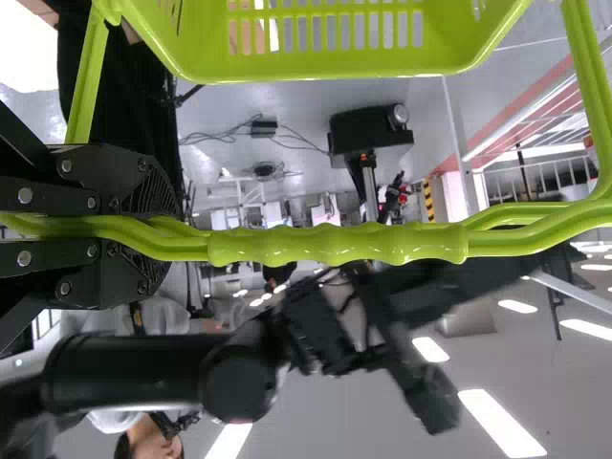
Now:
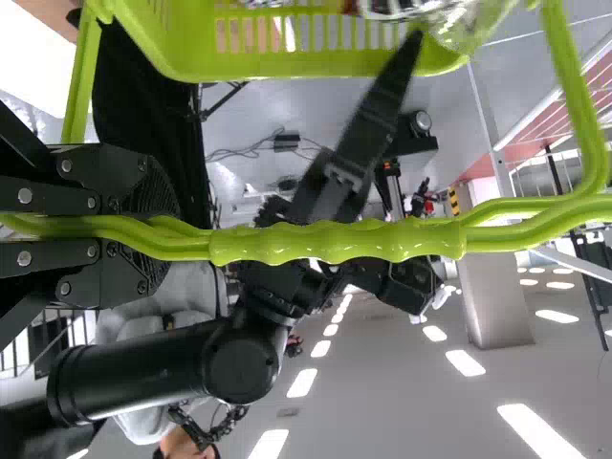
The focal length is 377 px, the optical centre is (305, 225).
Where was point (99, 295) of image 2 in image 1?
on the gripper
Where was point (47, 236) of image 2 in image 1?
on the gripper
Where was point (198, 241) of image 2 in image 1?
moved
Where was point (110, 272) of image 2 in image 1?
on the gripper
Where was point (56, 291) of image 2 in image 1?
on the gripper
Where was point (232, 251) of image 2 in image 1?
moved
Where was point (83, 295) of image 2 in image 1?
on the gripper
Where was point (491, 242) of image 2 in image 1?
moved
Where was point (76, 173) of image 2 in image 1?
on the gripper
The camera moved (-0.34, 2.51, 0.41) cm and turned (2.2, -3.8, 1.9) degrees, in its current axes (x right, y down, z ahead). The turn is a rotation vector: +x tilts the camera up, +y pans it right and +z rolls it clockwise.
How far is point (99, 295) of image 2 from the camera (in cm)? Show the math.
Match in image 1: it moves with the camera, so can't triangulate
Depth by eye ≈ 15.0 cm
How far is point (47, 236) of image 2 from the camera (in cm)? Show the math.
Match in image 1: it moves with the camera, so can't triangulate
Depth by eye ≈ 12.8 cm
